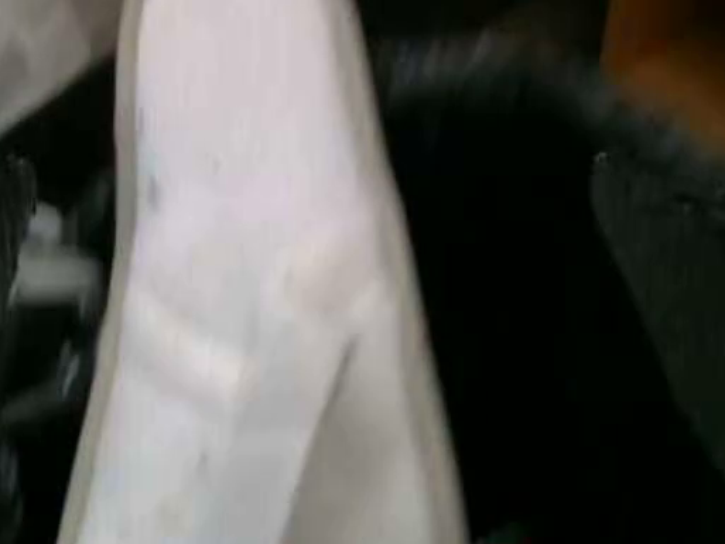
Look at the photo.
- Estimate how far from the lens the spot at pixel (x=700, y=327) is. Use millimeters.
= 107
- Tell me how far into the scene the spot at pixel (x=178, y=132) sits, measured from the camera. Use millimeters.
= 205
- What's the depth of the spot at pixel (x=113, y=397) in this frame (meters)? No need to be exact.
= 0.19
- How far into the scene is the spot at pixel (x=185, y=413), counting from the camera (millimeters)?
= 184
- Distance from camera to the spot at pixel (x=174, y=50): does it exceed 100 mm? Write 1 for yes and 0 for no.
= 1
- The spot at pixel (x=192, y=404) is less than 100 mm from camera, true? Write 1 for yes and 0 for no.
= 0
